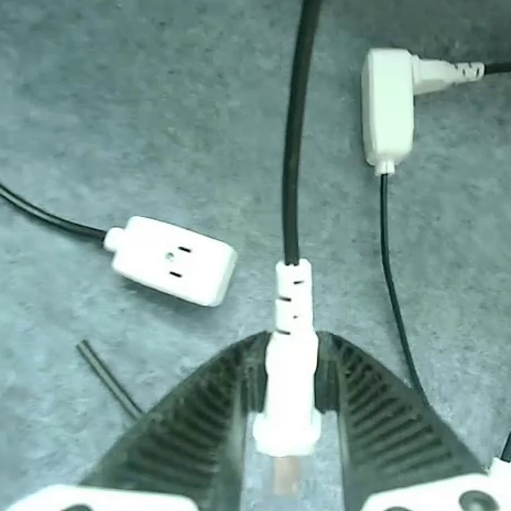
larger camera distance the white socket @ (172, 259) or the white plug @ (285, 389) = white socket
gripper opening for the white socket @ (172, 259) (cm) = 3.0
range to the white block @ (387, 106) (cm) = 23.6
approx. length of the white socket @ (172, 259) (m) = 0.060
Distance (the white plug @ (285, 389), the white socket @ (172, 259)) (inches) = 5.2
